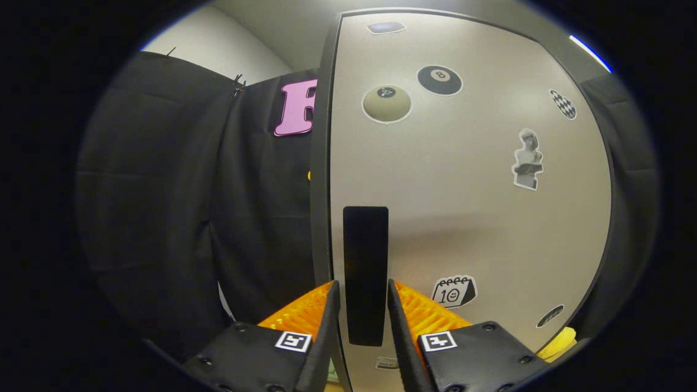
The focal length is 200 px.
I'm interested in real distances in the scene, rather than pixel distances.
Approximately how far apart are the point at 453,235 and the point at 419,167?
0.066 metres

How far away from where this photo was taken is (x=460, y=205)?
0.131 m

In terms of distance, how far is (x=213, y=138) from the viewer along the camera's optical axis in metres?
0.898

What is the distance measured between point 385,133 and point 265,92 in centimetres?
109.0

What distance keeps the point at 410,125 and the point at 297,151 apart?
0.731 metres

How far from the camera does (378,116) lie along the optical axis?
0.495 feet

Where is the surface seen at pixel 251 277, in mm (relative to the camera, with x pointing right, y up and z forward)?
(-497, -453, 806)

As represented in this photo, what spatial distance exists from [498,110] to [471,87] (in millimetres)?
36

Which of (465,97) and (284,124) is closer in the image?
(465,97)

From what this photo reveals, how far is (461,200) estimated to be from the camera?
13.1 centimetres

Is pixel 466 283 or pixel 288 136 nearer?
pixel 466 283

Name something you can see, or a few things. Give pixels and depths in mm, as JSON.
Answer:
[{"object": "door handle", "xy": [365, 270], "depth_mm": 130}, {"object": "small cabinet", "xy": [466, 209], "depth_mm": 130}]

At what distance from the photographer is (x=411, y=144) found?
0.143 m

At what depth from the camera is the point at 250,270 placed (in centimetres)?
80.7

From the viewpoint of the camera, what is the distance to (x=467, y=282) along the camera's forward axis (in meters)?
0.125

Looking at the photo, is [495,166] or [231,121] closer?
[495,166]

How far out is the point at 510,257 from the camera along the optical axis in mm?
116

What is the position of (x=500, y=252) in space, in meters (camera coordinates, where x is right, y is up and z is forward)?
(0.127, -0.053, 0.119)
